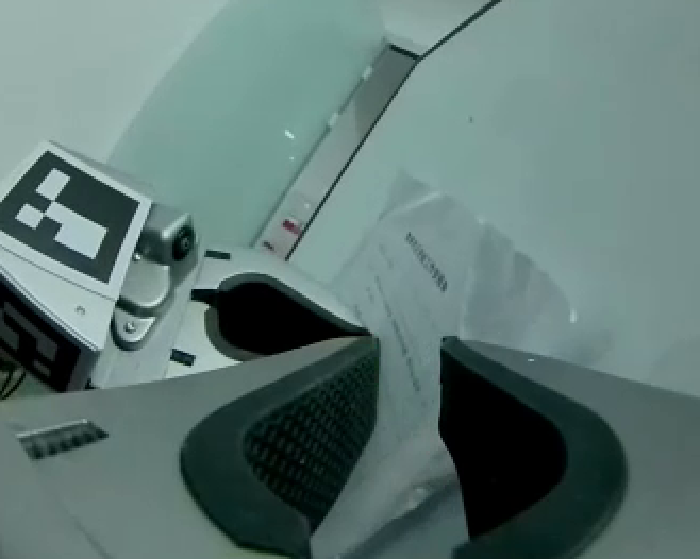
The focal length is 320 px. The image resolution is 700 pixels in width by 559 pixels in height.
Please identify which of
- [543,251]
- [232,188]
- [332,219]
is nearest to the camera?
[543,251]

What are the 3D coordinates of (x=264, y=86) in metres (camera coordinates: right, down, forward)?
(-0.391, -0.779, 1.185)

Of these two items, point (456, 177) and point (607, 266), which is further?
point (456, 177)

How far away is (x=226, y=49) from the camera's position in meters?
0.975

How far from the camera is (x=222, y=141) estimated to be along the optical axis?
1201mm

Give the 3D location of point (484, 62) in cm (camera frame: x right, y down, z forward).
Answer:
(13.3, -21.5, 25.4)

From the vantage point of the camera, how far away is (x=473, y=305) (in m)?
0.135

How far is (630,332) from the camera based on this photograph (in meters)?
0.073

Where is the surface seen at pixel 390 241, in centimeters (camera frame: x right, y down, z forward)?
(3.0, -2.8, 24.5)

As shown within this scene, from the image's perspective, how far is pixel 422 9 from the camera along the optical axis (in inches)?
58.78

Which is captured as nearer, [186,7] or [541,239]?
[541,239]

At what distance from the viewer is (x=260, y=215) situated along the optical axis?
161.2 cm

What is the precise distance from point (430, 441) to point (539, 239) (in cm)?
9.3

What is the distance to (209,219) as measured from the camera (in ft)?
4.478

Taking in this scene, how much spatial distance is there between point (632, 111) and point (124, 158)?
50.30 inches

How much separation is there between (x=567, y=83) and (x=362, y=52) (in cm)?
173.5

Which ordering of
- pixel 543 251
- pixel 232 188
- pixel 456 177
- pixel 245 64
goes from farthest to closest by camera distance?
1. pixel 232 188
2. pixel 245 64
3. pixel 456 177
4. pixel 543 251

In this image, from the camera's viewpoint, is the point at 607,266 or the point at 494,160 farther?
the point at 494,160

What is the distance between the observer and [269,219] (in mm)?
1681

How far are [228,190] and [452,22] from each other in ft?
5.319

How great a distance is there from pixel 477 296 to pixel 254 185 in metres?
1.485

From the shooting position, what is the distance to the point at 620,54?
9.8 cm

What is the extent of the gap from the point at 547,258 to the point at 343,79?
5.662ft
